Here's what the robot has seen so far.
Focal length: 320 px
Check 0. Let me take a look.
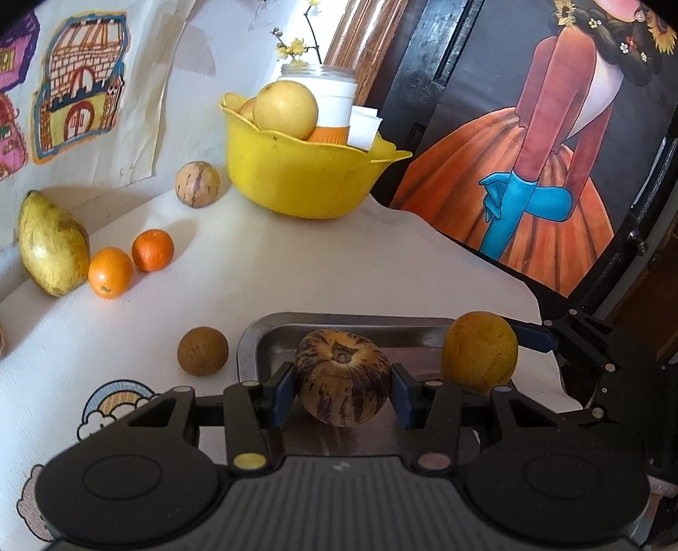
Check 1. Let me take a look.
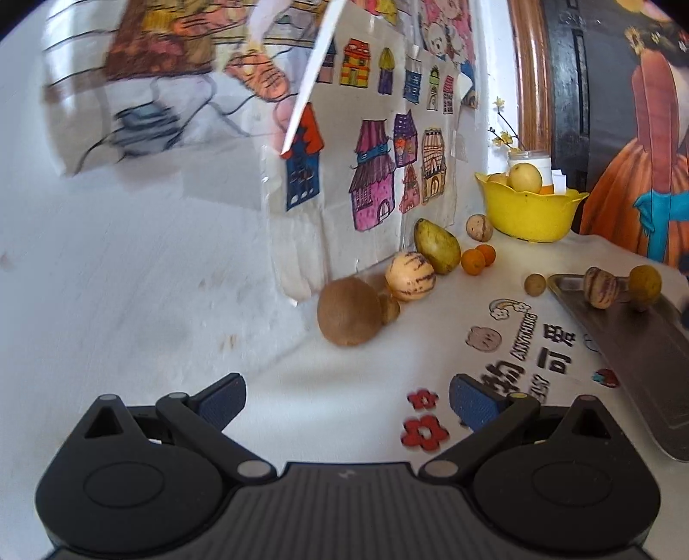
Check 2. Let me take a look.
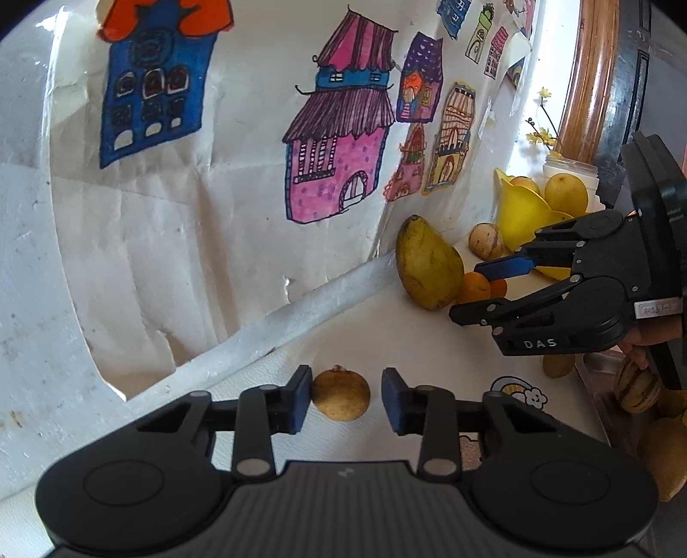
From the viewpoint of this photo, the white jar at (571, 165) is 30 centimetres away.
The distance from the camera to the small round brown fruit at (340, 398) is 14 centimetres.
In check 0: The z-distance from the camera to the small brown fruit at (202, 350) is 15 centimetres.
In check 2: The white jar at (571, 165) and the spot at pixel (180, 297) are 42 centimetres apart.
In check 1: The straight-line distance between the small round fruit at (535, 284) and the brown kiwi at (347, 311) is 23 centimetres.
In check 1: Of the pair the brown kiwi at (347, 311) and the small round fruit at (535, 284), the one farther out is the small round fruit.
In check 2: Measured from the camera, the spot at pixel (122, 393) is 8 centimetres away.
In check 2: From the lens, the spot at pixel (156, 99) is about 7 centimetres away.
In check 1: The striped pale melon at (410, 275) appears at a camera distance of 31 centimetres.
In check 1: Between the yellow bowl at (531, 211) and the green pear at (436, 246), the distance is 21 centimetres.
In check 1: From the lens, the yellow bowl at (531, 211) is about 44 centimetres away.
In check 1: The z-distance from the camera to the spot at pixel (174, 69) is 12 centimetres.
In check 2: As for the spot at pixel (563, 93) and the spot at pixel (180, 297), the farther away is the spot at pixel (563, 93).
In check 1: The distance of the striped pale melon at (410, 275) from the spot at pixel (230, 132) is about 21 centimetres.
